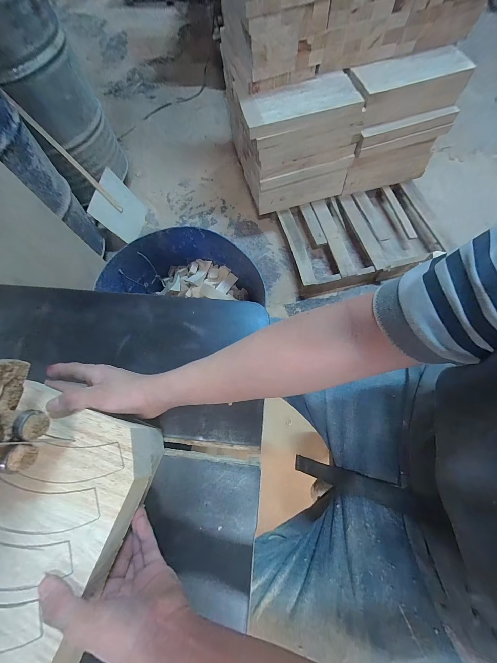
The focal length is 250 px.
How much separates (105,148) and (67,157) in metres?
0.28

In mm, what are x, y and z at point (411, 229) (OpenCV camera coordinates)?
(911, -571, 1408)

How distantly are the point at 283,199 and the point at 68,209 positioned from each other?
106.1 centimetres

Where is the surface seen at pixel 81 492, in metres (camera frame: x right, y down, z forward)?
(-0.167, 0.161, 0.252)

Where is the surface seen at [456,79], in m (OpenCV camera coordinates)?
(0.878, -1.062, 1.065)

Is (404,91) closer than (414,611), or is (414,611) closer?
(414,611)

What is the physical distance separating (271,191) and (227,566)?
4.811 feet

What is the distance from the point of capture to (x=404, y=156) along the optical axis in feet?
4.31

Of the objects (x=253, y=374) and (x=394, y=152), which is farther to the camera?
(x=394, y=152)

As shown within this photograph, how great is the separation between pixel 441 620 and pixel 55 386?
0.51 m

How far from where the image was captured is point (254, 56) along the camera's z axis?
1031mm

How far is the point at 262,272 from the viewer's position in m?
1.44

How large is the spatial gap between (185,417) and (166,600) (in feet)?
0.60

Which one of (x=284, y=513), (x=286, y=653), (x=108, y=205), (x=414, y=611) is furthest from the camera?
(x=108, y=205)

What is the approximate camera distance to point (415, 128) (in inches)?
47.21

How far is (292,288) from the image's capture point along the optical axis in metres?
1.38

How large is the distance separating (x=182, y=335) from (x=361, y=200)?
152.2 centimetres

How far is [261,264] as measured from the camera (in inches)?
57.26

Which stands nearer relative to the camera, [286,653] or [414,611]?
[286,653]

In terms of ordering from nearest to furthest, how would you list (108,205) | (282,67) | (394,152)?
1. (282,67)
2. (394,152)
3. (108,205)

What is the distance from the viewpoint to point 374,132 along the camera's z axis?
1.18 meters

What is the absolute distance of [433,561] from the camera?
0.27m

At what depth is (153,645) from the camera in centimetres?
19.8
